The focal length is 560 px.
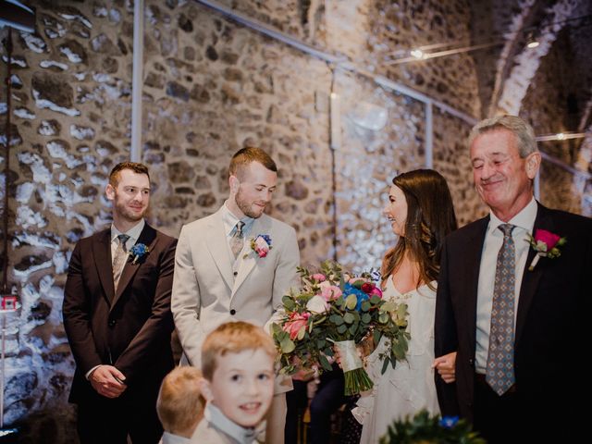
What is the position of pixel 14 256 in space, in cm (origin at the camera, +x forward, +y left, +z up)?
(349, 177, -22)

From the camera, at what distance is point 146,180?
3.25 meters

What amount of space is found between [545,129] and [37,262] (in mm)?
7078

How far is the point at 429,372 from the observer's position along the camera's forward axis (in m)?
2.63

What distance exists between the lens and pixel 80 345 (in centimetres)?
296

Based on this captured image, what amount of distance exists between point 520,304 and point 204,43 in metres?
3.71

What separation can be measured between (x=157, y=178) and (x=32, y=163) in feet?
3.10

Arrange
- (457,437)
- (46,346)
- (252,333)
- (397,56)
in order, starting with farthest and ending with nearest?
(397,56) > (46,346) > (252,333) > (457,437)

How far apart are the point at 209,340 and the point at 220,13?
3875mm

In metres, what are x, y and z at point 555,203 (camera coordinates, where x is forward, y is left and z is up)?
(8.21, -3.84, 0.27)

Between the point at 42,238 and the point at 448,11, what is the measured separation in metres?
6.84

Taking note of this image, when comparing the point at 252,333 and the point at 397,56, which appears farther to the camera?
the point at 397,56

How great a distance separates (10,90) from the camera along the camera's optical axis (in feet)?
11.6

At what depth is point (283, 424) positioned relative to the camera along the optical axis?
9.35 feet

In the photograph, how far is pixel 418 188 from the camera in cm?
290

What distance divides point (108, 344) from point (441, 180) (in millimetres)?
1982

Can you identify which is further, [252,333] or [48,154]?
[48,154]

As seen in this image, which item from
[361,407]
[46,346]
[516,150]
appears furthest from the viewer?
[46,346]

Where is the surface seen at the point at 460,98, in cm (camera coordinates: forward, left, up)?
(837, -247, 186)

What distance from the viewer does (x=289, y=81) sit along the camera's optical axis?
559 centimetres

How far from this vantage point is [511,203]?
6.89 feet

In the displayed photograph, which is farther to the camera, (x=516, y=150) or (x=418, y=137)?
(x=418, y=137)

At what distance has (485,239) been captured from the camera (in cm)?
218
